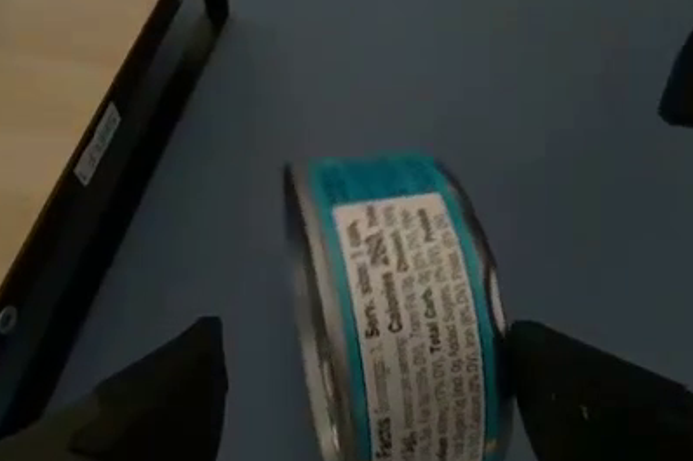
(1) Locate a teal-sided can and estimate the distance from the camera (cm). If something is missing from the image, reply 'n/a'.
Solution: x=401, y=343, 10.2 centimeters
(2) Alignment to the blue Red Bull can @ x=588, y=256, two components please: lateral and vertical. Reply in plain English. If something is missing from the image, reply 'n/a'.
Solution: n/a
